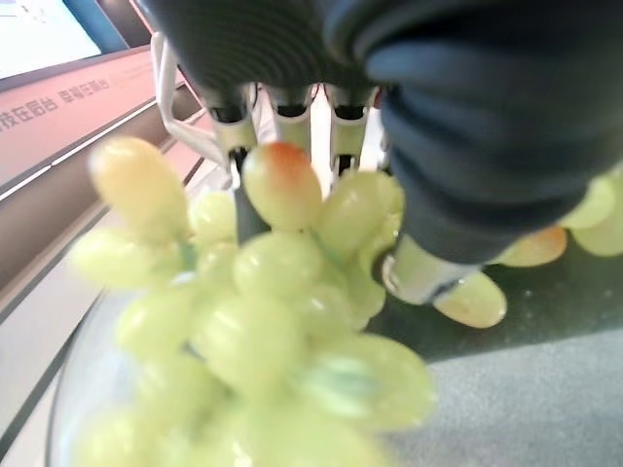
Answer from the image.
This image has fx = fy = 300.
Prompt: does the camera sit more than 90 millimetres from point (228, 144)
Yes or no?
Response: Yes.

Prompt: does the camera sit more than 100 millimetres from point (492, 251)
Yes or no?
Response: No.

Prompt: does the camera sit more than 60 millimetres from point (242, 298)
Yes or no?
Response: Yes.

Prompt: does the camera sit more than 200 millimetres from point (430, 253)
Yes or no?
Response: No.

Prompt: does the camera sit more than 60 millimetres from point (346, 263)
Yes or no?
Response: Yes.

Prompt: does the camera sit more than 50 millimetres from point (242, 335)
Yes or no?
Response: Yes.

